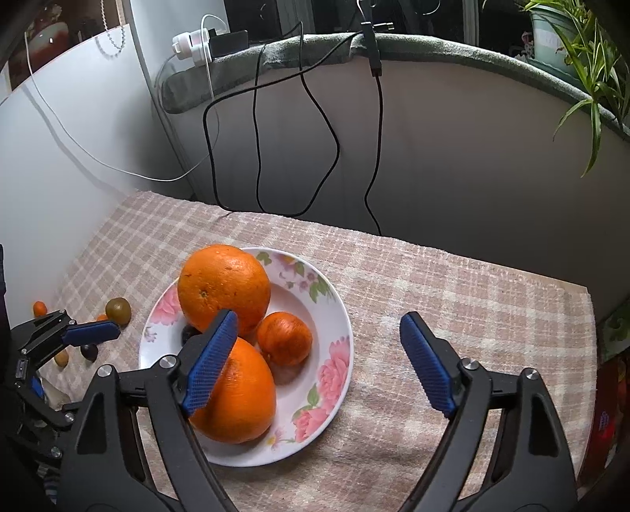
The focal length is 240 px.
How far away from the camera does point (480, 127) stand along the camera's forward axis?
21.4 cm

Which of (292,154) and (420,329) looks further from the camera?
(292,154)

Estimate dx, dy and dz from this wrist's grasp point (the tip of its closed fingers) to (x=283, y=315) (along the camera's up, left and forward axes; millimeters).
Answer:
(-9, 25, 32)

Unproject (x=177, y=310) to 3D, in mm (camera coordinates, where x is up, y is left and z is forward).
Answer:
(-56, 128, 190)

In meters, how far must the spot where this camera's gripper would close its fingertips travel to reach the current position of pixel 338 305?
0.040

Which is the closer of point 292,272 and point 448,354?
point 448,354

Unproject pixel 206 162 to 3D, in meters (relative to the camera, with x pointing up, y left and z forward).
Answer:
(0.192, 0.245, 0.474)

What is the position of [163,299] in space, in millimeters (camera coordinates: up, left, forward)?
(-46, 142, 188)

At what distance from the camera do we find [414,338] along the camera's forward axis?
9.3 centimetres

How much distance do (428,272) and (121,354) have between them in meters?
0.336

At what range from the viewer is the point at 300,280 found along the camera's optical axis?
0.192m

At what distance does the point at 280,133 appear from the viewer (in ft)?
1.152

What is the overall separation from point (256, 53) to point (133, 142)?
0.350 metres

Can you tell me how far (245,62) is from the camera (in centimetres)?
26.7

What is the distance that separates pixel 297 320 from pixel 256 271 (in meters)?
0.044

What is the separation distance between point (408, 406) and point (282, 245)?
19.5cm

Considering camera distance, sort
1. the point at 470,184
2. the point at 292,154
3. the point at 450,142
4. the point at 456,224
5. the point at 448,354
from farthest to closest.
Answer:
the point at 292,154
the point at 456,224
the point at 470,184
the point at 450,142
the point at 448,354

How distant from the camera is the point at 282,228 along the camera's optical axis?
273mm

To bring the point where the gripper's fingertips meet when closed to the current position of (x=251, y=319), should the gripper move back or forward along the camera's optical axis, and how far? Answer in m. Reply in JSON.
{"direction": "forward", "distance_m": 0.033}

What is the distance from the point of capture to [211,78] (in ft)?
0.992

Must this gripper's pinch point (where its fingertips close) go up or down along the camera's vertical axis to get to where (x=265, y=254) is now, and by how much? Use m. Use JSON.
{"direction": "up", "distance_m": 0.032}

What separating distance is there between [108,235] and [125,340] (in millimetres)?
253

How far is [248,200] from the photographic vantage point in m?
0.506

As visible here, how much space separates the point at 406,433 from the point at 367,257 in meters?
0.162

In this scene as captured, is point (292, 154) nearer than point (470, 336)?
No

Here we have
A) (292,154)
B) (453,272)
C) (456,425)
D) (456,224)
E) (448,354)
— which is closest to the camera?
(456,425)

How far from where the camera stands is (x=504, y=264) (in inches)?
13.06
